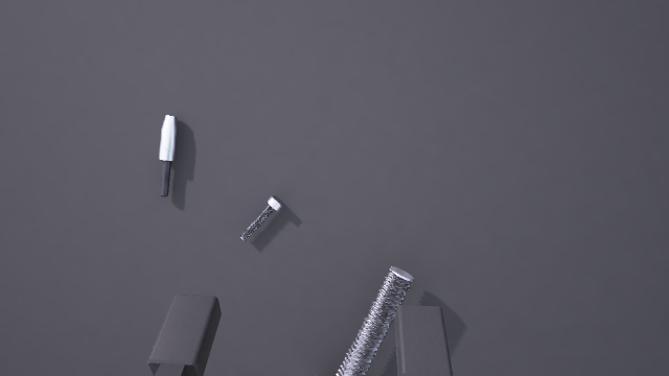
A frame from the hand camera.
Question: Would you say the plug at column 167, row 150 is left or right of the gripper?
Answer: left

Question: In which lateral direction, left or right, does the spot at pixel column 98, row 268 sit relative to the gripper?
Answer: left

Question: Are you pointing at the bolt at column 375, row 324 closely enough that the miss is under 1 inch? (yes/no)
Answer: no

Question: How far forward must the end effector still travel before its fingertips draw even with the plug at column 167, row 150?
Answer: 11.1 centimeters

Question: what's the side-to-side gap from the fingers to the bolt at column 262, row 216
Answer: 3.3 centimeters to the left

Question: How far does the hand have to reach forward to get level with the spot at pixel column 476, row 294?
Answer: 7.5 centimeters

